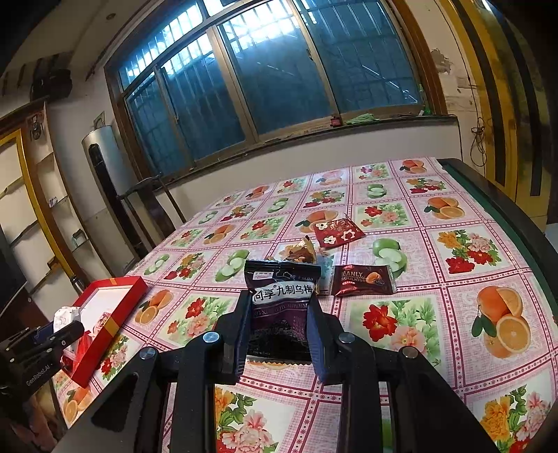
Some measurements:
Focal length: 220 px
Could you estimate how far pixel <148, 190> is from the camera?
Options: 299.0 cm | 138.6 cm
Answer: 138.6 cm
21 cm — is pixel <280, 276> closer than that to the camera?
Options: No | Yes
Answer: Yes
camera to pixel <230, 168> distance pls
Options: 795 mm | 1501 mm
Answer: 1501 mm
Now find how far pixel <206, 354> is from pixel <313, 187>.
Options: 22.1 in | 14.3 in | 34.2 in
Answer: 22.1 in
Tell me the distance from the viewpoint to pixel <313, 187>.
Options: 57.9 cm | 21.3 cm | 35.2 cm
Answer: 57.9 cm
